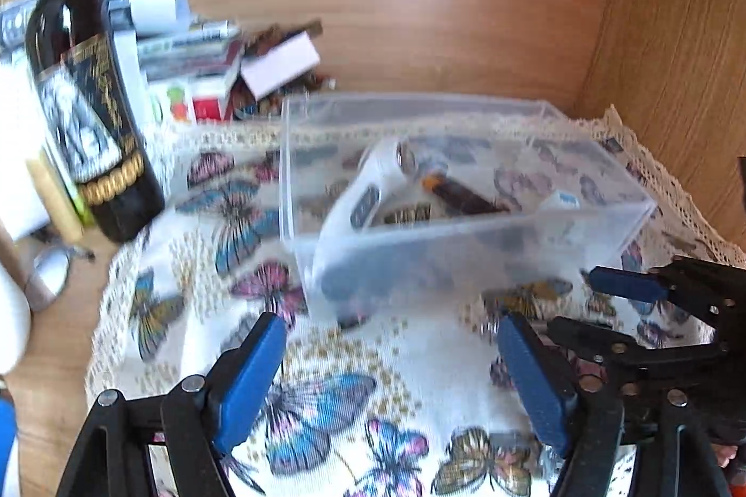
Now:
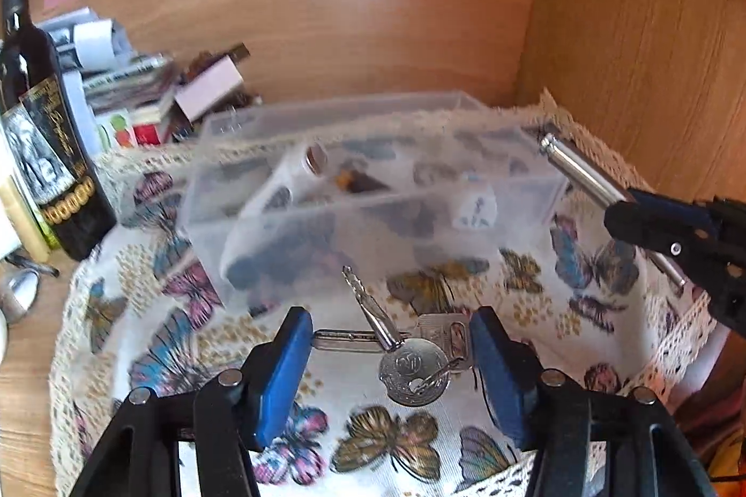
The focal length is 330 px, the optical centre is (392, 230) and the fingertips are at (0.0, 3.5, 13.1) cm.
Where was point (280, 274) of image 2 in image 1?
[375, 285]
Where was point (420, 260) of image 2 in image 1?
[513, 278]
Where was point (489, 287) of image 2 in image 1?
[574, 308]
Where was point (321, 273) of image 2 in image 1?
[416, 286]
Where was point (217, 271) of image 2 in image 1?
[309, 279]
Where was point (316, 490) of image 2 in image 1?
out of view
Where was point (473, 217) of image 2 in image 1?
[560, 238]
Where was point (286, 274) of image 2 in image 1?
[382, 286]
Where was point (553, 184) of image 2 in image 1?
[635, 215]
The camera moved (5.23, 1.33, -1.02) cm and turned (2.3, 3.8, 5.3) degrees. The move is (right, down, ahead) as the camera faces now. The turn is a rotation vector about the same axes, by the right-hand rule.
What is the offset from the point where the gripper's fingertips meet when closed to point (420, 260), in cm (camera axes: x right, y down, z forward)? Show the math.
Same point in image 1: (513, 278)
Lens distortion: too large to triangulate
Depth ~ 22.2 cm
Right of the camera = (x - centre x) * depth / focal length = (420 - 392) * 22.2 / 330 = 1.9 cm
Down from the camera = (y - centre y) * depth / focal length = (260 - 230) * 22.2 / 330 = 2.0 cm
From the fingertips = (right, down, depth) - fingertips = (1.9, 2.0, 22.2) - (0.0, 3.5, 13.1) = (1.9, -1.5, 9.1) cm
Is that point where the fingertips would close? no
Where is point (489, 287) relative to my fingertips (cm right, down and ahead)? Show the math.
Same point in image 1: (574, 308)
Lens distortion: too large to triangulate
Depth ~ 22.2 cm
Right of the camera ~ 6.8 cm
Down from the camera ~ 4.0 cm
From the fingertips = (right, down, depth) - fingertips = (6.8, 4.0, 22.2) - (0.0, 3.5, 13.1) = (6.8, 0.5, 9.1) cm
Is that point where the fingertips would close? no
